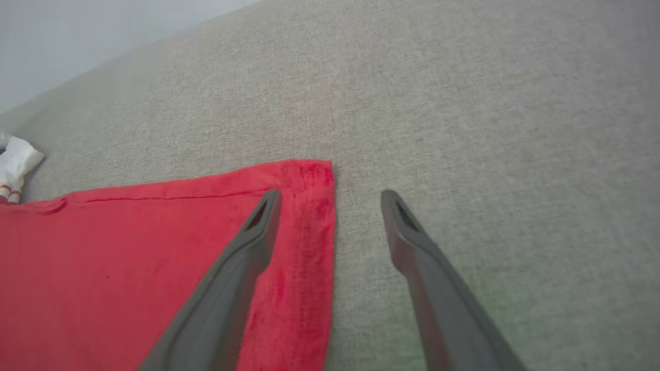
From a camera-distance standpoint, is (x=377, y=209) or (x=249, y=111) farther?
(x=249, y=111)

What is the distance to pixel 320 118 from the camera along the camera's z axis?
0.522 ft

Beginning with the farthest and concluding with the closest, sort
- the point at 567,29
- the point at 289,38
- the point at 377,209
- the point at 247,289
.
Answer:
1. the point at 289,38
2. the point at 567,29
3. the point at 377,209
4. the point at 247,289

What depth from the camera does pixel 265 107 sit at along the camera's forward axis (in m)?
0.177

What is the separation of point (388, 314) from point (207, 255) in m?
0.095

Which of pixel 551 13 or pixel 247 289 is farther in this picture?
pixel 551 13

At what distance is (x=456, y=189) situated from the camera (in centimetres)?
12.0

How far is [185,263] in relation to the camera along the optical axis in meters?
0.134

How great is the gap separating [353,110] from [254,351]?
0.137 metres

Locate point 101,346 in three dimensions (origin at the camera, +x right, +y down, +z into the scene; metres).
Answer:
(-0.121, 0.086, 0.126)

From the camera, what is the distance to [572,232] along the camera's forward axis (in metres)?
0.102

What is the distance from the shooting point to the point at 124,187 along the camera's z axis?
6.79 inches

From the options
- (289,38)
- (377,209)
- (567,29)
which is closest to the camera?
(377,209)

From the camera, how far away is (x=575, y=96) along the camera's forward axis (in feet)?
0.415

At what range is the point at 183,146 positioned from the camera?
18.0 centimetres

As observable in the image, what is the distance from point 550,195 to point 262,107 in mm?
172

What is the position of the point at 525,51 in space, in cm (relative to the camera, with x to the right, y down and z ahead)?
(11.8, -8.0, 14.7)

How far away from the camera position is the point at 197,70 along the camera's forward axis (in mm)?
232

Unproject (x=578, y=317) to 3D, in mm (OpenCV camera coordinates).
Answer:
(94, 51, 90)

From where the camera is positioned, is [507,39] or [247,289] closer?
[247,289]

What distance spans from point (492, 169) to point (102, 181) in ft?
0.856

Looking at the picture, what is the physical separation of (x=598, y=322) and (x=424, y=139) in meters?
0.103

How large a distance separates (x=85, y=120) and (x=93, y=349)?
0.754ft
